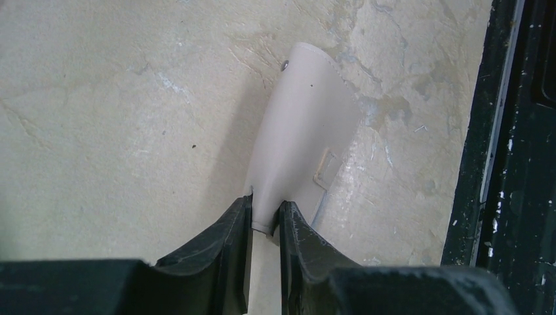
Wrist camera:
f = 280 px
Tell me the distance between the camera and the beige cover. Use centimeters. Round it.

15 centimeters from the camera.

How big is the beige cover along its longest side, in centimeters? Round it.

around 10 centimeters

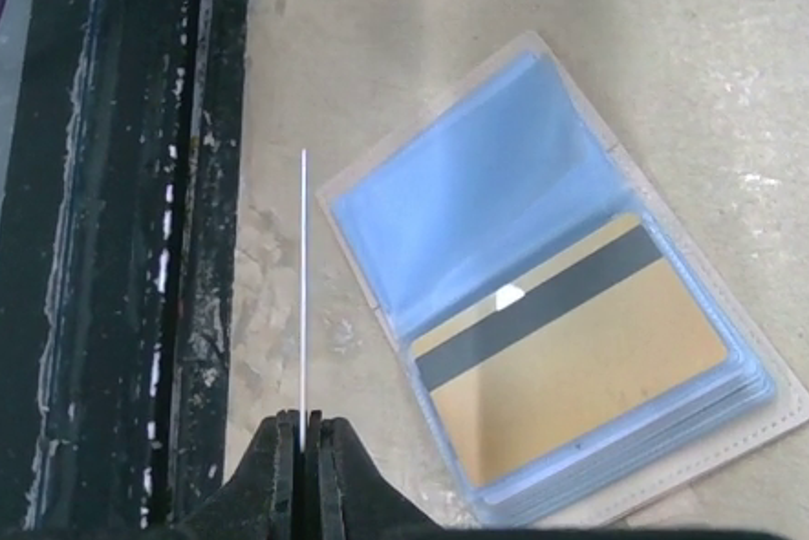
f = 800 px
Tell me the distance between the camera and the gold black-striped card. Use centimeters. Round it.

24 centimeters from the camera.

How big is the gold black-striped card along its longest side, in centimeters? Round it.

around 8 centimeters

